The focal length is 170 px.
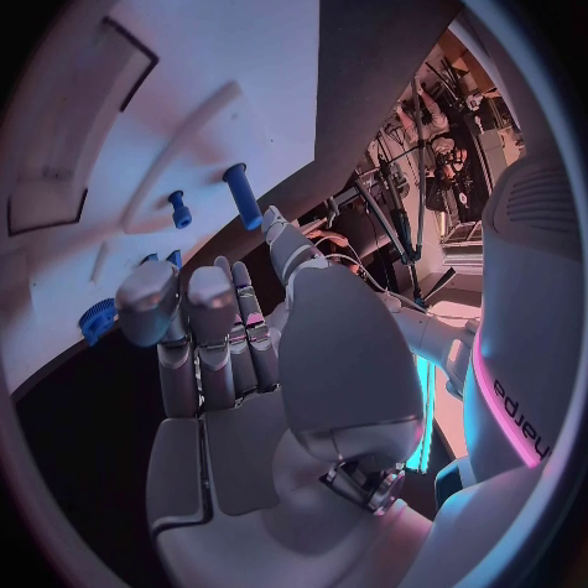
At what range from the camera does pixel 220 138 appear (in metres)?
0.08

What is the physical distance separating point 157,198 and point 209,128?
2.14 inches

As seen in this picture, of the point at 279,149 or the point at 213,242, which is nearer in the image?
the point at 279,149

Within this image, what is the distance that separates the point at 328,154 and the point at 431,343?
0.41 m

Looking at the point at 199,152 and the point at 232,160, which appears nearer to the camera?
the point at 199,152

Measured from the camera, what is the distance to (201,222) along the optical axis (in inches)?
6.64

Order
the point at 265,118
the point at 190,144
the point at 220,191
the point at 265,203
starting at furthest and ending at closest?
the point at 265,203
the point at 220,191
the point at 265,118
the point at 190,144

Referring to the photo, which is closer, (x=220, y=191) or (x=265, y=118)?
(x=265, y=118)

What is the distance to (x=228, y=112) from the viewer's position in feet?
0.23

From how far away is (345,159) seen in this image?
0.28 m

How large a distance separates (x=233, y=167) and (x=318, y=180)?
25.0cm

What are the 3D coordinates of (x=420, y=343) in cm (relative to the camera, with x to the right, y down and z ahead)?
(32.7, 10.2, 35.3)

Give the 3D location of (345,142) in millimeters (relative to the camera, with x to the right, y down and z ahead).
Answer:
(81, -185, 209)

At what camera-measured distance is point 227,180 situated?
12.0 centimetres

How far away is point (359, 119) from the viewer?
15.7 centimetres

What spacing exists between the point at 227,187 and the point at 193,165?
0.06 m

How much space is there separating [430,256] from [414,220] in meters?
0.78

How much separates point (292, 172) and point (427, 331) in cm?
42.4

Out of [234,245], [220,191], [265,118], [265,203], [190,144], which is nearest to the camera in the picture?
[190,144]

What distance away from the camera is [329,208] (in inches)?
46.86

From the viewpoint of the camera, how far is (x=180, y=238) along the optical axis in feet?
0.53

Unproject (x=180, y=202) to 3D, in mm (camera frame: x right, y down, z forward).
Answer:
(-82, -53, 96)

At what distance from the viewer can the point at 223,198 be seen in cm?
15.8
